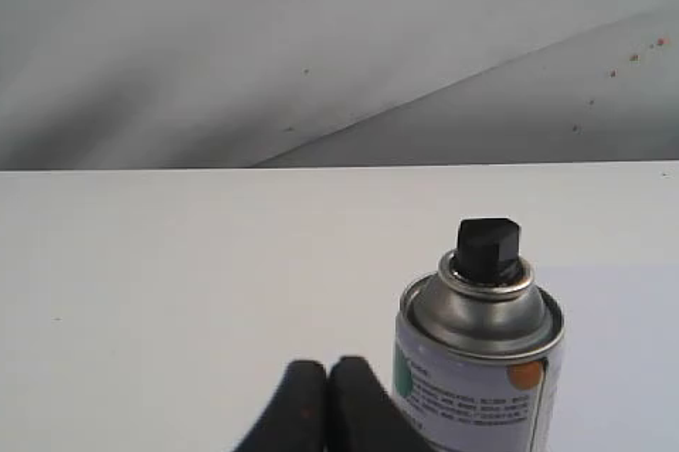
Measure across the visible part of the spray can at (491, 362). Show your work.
Physical size ~ 5.7 cm
Edge pixels: (396, 345), (557, 375)
Apparent size = sqrt((557 - 396)**2 + (375 - 345)**2) = 164 px
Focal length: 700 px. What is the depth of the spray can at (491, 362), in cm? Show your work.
Distance from the camera = focal length * physical size / apparent size = 700 * 5.7 / 164 = 24.3 cm
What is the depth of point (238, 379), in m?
0.438
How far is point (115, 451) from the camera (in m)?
0.388
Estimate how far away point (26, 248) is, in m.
0.580
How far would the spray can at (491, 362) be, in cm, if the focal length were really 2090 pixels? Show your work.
Distance from the camera = focal length * physical size / apparent size = 2090 * 5.7 / 164 = 72.6 cm
